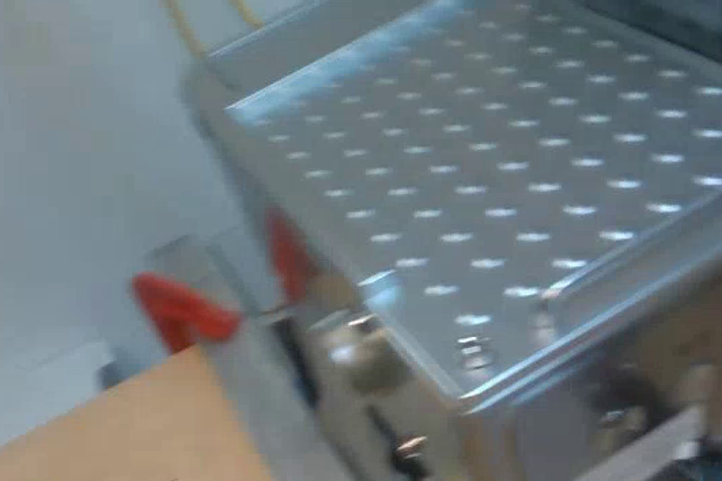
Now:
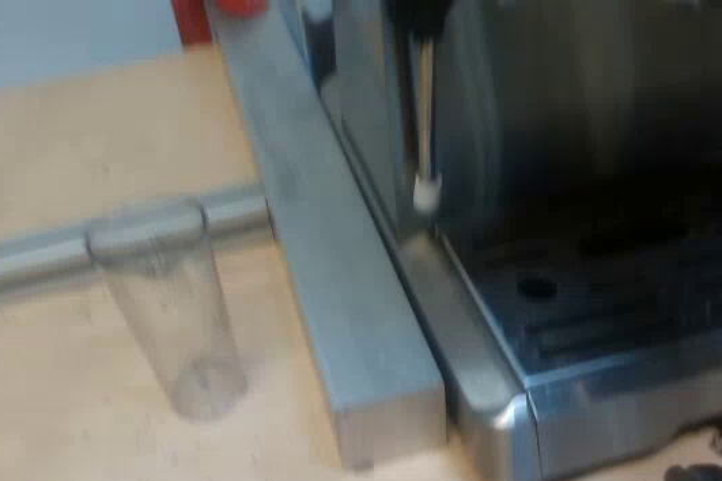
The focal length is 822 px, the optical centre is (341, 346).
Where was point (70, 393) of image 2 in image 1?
out of view
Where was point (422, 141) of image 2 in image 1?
out of view
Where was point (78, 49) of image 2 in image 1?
[70, 362]
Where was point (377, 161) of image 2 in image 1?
out of view
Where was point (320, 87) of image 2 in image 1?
[315, 410]
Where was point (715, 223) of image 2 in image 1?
out of view
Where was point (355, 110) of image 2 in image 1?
[360, 459]
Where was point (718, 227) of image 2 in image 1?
out of view
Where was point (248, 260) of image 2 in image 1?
out of view
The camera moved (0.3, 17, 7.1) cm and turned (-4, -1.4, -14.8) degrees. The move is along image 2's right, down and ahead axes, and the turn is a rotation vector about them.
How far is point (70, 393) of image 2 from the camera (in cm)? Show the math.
In image 1: out of view, so can't triangulate
Estimated depth ≈ 44.7 cm
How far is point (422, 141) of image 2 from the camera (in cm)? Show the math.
In image 1: out of view, so can't triangulate
Estimated depth ≈ 37.5 cm
